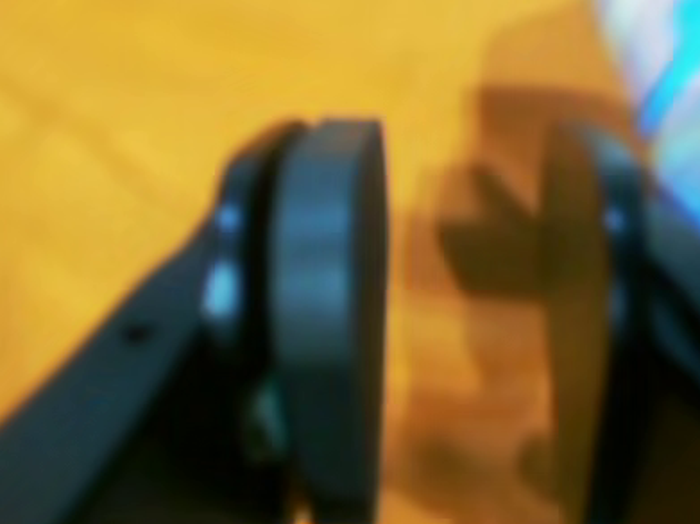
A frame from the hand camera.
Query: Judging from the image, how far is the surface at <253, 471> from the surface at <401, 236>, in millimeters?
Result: The actual distance between the surface at <253, 471> and the surface at <401, 236> is close to 65 millimetres.
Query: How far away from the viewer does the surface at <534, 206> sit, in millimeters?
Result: In this image, the depth of the surface at <534, 206> is roughly 149 millimetres.
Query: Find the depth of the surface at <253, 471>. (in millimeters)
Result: The camera is separated from the surface at <253, 471> by 98 millimetres.
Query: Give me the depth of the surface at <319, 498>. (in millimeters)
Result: The camera sees the surface at <319, 498> at a depth of 98 millimetres.
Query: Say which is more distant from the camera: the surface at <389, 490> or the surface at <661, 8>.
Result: Checking the surface at <389, 490> against the surface at <661, 8>, the farther from the camera turns out to be the surface at <389, 490>.
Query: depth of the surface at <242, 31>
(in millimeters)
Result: The camera sees the surface at <242, 31> at a depth of 157 millimetres.
